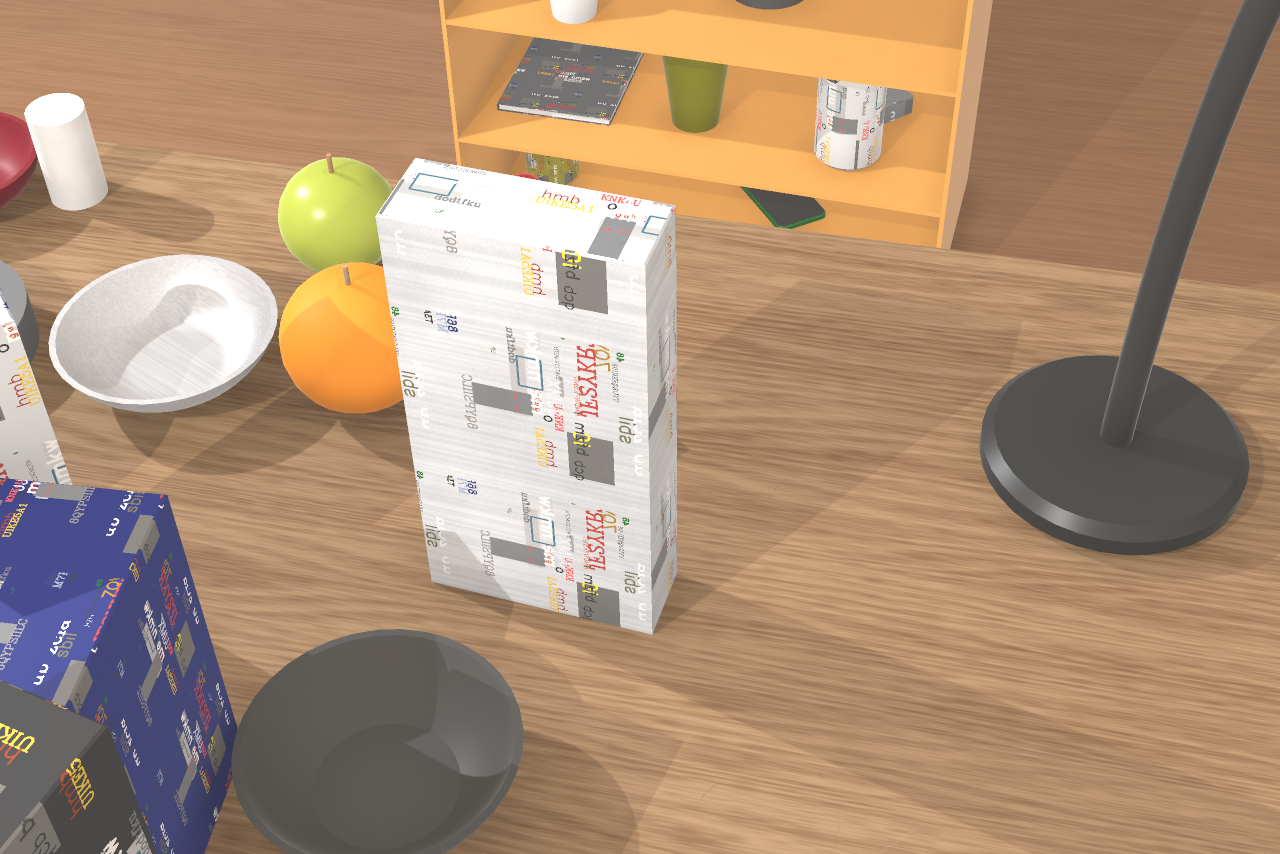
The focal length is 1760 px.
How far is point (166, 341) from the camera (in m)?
0.85
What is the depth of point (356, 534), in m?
0.77
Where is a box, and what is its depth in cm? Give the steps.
Pixel: (538, 386)
Edge pixels: (403, 396), (676, 396)
Apparent size = 676 - 403 = 273 px
Actual size ≈ 10.4 cm
Distance = focal length · actual size / apparent size = 1760 · 10.4 / 273 = 67.0 cm
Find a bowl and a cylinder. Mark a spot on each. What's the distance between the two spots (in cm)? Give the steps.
Bowl: at (378, 746), depth ≈ 68.3 cm
Cylinder: at (66, 151), depth ≈ 90.9 cm
Gap across the image ≈ 32.9 cm
Depth gap = 90.9 - 68.3 = 22.6 cm
Total distance = √(gap across the image² + depth gap²) = √(32.9² + 22.6²) = 39.9 cm
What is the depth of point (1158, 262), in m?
0.70
